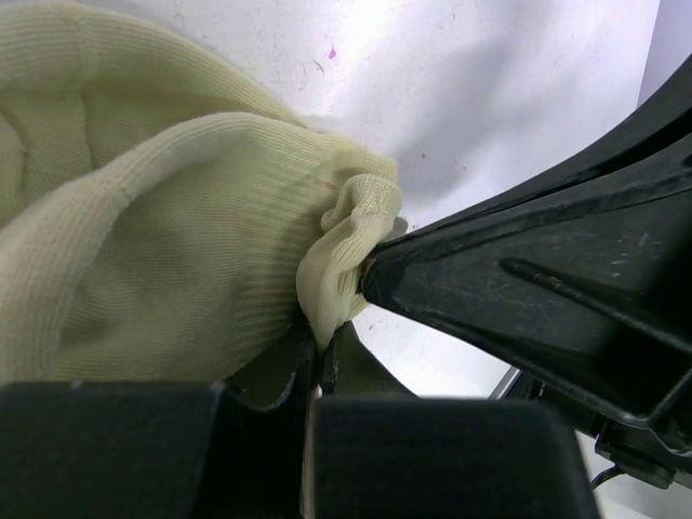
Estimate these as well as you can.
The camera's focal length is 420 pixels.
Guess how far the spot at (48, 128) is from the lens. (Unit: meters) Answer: About 0.08 m
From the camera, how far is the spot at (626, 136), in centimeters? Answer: About 11 cm
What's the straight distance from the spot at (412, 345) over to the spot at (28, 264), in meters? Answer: About 0.18 m
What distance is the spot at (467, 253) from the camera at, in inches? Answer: About 4 in
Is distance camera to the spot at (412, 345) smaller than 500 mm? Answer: Yes
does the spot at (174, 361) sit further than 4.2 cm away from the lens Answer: Yes
